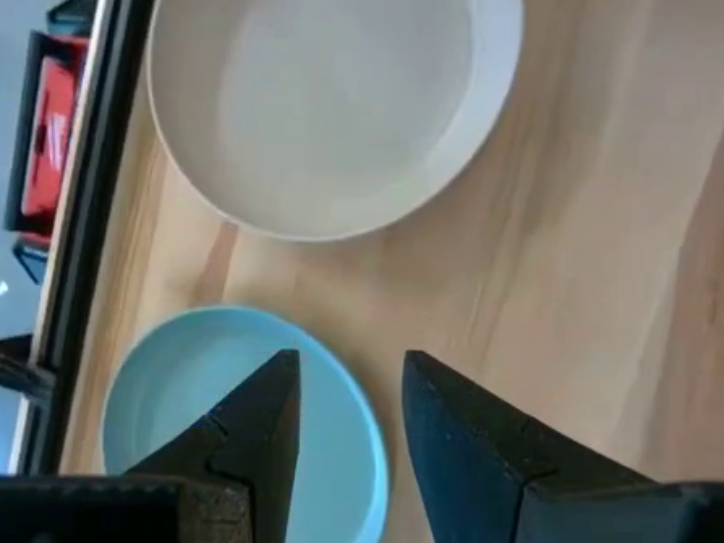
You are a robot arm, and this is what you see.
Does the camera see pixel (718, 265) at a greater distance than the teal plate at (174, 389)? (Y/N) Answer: N
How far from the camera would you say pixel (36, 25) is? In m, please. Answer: 1.367 meters
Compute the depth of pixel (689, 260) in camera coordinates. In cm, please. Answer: 25.6 centimeters
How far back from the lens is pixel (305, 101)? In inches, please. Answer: 11.8 inches
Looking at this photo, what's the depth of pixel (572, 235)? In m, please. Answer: 0.268 meters
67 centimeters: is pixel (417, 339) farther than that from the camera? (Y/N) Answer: N
